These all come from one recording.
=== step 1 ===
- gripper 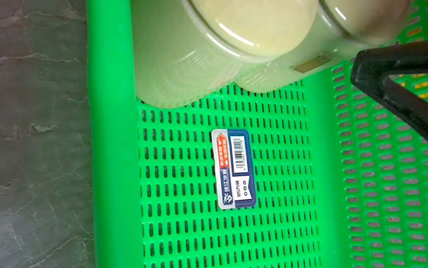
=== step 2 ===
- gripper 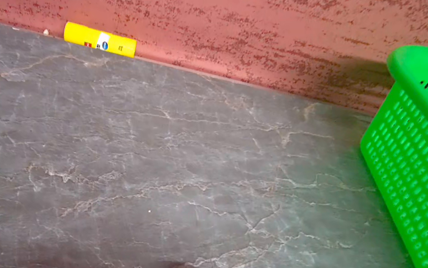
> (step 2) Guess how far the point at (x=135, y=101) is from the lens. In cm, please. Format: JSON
{"result_cm": 34.7}
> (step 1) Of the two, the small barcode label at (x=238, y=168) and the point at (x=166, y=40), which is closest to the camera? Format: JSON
{"result": "point at (x=166, y=40)"}
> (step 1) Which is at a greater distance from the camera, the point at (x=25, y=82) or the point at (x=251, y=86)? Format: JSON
{"result": "point at (x=251, y=86)"}
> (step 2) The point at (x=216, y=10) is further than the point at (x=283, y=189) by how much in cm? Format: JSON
{"result_cm": 9.1}
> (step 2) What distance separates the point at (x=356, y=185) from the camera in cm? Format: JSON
{"result_cm": 37.8}
